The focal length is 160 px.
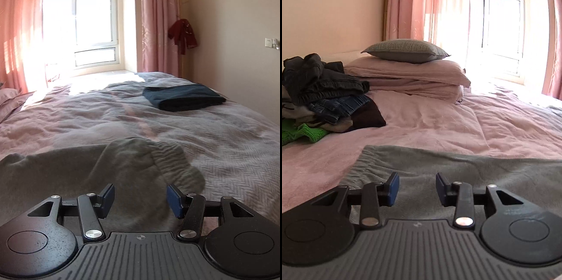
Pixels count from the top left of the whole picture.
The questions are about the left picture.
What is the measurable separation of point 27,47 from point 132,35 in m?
1.370

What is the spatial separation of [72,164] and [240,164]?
31.7cm

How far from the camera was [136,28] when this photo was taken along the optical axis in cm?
168.4

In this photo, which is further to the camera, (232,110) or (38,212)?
(232,110)

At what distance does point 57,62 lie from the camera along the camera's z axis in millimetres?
2077

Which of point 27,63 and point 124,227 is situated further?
point 27,63

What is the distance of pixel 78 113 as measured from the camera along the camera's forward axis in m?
0.616

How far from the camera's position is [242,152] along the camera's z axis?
305mm

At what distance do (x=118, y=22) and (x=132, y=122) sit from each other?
260.3 cm

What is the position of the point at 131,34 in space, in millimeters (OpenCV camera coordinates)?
(-121, -1479, 1900)

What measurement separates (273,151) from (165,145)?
0.287 meters

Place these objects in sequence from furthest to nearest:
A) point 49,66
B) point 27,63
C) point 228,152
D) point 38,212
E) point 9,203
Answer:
point 49,66 > point 27,63 > point 228,152 > point 9,203 > point 38,212

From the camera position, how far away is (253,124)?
1.440 ft

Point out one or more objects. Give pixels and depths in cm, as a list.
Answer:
- folded dark blue garment [184,97]: 60.3 cm
- pants [54,172]: 25.6 cm

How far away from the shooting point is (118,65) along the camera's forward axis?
102.31 inches

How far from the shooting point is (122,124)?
19.07 inches

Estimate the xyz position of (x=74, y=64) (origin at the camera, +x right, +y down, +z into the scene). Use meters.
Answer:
(-1.100, -1.306, 2.353)

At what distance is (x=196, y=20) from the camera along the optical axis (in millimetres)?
1637
